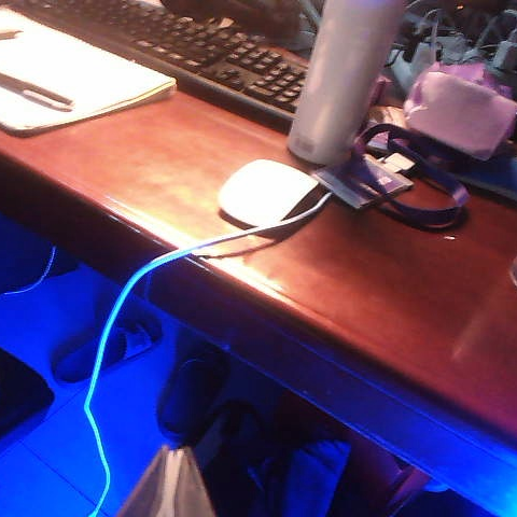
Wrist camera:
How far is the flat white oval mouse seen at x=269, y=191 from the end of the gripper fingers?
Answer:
approx. 32.8 centimeters
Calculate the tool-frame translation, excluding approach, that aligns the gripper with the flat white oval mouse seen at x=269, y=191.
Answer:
4.5 centimeters right; 6.7 centimeters down
